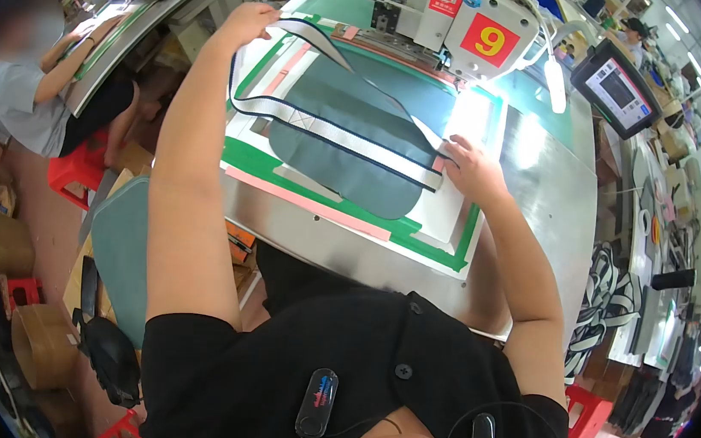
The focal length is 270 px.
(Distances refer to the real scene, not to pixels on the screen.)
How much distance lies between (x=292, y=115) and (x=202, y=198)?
0.247 meters

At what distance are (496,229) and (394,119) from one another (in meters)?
0.251

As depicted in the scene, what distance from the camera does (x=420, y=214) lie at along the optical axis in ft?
1.344

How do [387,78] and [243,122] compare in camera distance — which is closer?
[243,122]

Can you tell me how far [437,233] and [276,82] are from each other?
1.289 feet

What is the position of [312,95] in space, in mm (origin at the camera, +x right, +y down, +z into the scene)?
(-66, -215, 423)

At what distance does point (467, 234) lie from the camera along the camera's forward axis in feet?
1.342

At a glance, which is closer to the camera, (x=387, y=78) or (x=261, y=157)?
(x=261, y=157)

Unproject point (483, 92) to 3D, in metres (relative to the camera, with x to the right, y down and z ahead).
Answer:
(0.284, -0.265, 0.462)

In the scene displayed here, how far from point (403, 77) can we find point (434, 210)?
0.268m

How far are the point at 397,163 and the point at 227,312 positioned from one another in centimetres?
33.2

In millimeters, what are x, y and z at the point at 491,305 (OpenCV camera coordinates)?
(255, 161, 414)

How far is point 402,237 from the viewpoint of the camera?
0.401m

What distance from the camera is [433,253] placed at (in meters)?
0.402

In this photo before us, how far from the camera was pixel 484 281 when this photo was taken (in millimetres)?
418

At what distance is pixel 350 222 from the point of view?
0.395 meters

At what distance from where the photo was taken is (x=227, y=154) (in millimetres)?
399

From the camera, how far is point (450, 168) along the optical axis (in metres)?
0.405

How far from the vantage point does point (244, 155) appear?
0.401m

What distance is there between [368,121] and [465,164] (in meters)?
0.178
